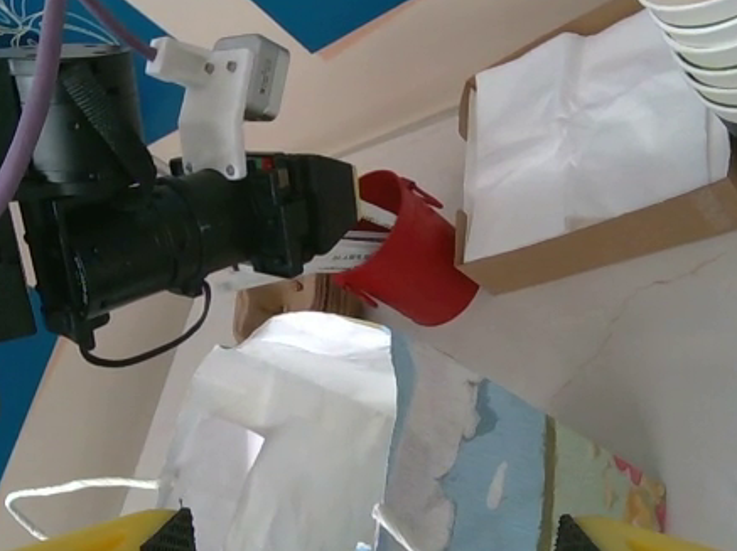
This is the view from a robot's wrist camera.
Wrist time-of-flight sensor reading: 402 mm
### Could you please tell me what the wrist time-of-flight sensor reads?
402 mm

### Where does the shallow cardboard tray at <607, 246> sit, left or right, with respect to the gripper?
That's right.

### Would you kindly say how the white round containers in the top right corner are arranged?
They are stacked one inside another.

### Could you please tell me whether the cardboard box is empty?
No, there is white paper-like material in it.

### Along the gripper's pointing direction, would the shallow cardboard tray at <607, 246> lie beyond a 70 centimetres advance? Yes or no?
no

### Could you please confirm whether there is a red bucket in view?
Yes, there is.

